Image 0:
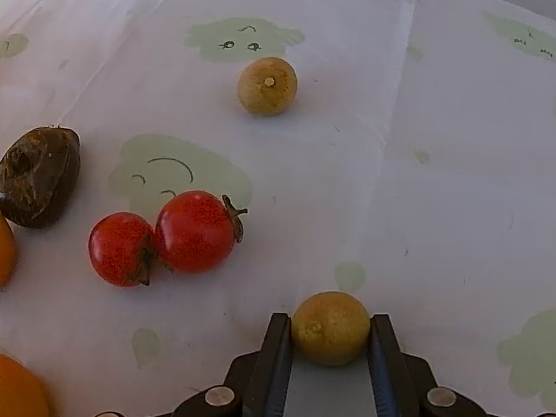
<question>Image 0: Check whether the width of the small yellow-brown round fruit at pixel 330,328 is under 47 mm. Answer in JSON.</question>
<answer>{"value": true}</answer>
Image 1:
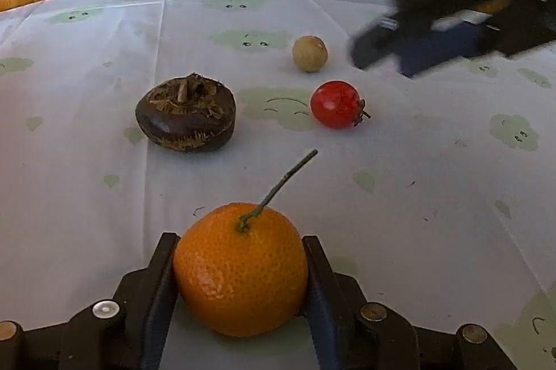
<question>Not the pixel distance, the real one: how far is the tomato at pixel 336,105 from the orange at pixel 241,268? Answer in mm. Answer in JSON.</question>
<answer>{"value_mm": 121}</answer>
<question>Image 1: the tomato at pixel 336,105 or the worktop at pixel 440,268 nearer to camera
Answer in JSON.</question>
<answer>{"value": "worktop"}</answer>
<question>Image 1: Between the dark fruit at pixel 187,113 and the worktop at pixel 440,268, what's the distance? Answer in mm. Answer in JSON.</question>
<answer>{"value_mm": 130}</answer>
